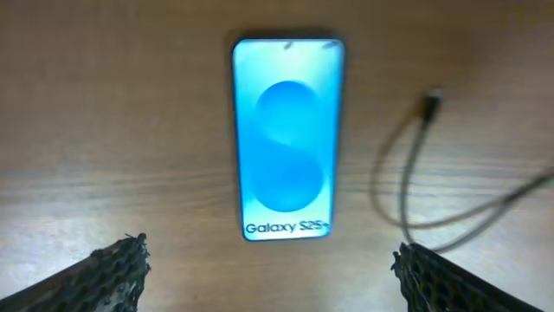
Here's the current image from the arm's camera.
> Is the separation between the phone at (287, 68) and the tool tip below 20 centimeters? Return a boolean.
True
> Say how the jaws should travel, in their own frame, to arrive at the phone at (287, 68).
Right 0.7 centimeters, then up 4.1 centimeters, then forward 12.9 centimeters
